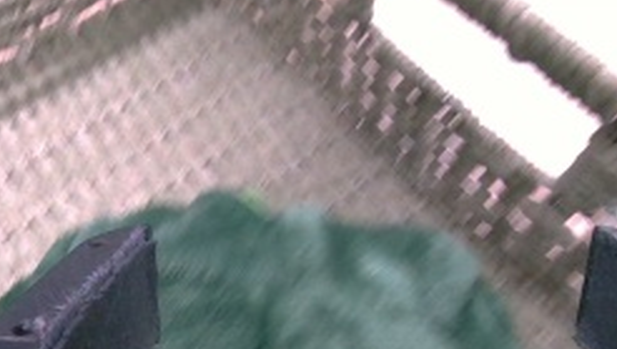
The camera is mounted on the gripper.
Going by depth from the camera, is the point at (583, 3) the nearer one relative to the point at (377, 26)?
no
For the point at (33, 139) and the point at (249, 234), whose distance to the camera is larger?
point at (33, 139)
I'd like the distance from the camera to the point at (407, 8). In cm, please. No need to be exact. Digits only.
30
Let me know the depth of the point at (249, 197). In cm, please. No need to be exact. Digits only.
23
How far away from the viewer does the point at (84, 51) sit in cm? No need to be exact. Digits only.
28
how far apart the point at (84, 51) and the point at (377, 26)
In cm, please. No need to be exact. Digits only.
16
